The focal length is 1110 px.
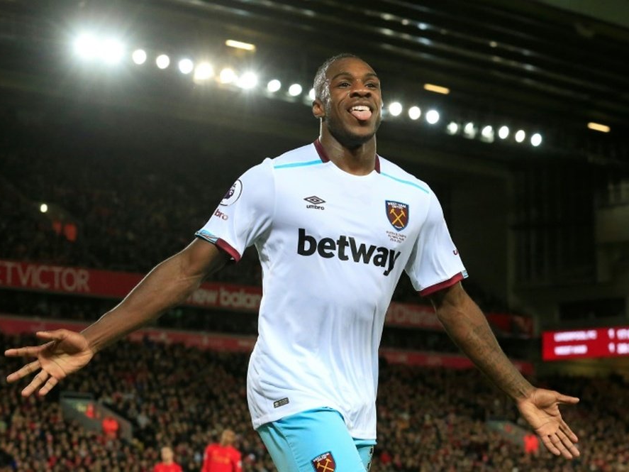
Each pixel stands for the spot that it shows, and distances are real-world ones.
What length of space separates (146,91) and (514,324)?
15242mm

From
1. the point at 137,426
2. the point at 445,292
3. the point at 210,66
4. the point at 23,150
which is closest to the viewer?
the point at 445,292

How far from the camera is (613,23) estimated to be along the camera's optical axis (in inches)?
1005

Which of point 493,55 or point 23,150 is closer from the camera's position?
point 493,55

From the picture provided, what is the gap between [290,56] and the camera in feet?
95.7

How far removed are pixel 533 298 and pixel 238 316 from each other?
1171cm

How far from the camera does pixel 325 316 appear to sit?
440 centimetres

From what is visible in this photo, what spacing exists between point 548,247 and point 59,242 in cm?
1771

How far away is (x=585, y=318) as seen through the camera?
38290mm

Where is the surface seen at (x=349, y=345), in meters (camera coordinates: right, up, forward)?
(0.14, -0.44, 4.44)

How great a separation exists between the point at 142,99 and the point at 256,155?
6.53 metres

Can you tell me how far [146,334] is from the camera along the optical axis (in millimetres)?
31136

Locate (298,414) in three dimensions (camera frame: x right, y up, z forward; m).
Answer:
(-0.06, -0.68, 4.25)

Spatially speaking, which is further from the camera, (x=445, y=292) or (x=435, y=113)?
(x=435, y=113)

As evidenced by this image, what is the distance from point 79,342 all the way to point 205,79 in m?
24.9

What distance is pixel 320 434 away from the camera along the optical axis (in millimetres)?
4168

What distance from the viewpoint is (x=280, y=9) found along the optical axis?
26.9 m

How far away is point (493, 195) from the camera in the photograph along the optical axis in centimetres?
4069

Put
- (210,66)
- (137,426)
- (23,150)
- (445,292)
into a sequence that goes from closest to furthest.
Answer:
(445,292)
(137,426)
(210,66)
(23,150)

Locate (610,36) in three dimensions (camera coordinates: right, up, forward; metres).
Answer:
(7.28, 4.89, 27.30)

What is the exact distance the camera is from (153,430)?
23622 millimetres

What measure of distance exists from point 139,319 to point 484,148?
114ft

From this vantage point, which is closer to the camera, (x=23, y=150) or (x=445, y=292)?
(x=445, y=292)
